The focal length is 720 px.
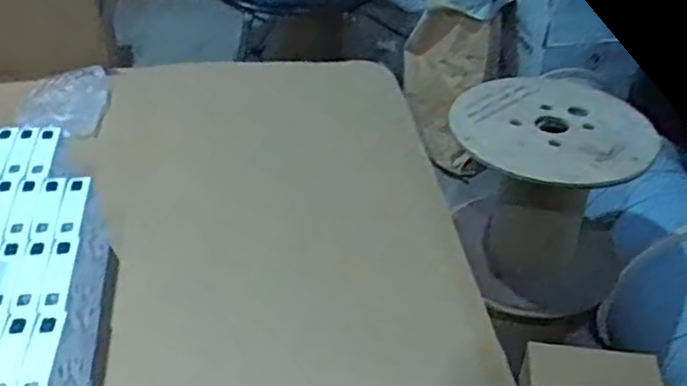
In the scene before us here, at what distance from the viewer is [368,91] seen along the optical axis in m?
1.073

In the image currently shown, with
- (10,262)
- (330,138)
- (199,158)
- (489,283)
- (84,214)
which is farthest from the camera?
(489,283)

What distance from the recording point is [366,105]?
1.100 metres

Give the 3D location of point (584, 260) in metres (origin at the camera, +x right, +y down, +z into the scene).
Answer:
(0.447, 0.125, 1.329)

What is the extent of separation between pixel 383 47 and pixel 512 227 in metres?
1.631

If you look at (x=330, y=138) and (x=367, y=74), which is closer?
(x=367, y=74)

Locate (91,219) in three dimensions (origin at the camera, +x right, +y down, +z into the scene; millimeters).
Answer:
(-229, 24, 653)

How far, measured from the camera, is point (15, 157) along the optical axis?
69.3cm

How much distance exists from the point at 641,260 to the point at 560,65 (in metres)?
0.715

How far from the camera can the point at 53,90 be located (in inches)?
35.53

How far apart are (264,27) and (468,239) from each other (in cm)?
124.0

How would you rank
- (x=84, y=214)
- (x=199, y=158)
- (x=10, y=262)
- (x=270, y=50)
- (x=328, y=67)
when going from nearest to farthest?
(x=10, y=262) < (x=84, y=214) < (x=199, y=158) < (x=328, y=67) < (x=270, y=50)

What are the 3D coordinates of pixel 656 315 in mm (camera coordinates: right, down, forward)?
(594, 233, 1357)

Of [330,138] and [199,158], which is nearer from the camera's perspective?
[199,158]

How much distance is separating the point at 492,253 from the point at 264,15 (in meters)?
1.232

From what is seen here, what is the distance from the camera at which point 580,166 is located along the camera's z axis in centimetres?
112.3

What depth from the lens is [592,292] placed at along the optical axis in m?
1.332

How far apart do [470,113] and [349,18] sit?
121.3cm

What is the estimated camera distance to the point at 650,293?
53.19 inches

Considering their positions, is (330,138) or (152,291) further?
(330,138)

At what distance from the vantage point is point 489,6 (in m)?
1.844

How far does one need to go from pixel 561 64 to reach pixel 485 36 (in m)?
0.216

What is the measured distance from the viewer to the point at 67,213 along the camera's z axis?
62.3 cm
